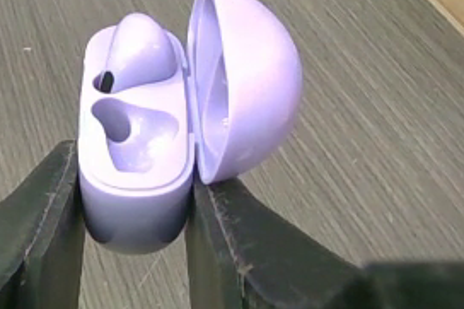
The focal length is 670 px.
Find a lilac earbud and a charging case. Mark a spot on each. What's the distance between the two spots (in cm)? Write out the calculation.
Lilac earbud: at (140, 52), depth ≈ 13.0 cm
Charging case: at (224, 113), depth ≈ 11.6 cm
Difference in the image plane ≈ 1.8 cm
Depth difference = 13.0 - 11.6 = 1.4 cm
Distance = sqrt(difference in the image plane^2 + depth difference^2) = sqrt(1.8^2 + 1.4^2) = 2.3 cm
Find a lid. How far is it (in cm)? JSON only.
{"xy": [243, 53], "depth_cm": 11.2}
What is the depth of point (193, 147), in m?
0.119
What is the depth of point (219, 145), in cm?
11.1
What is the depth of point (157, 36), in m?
0.132
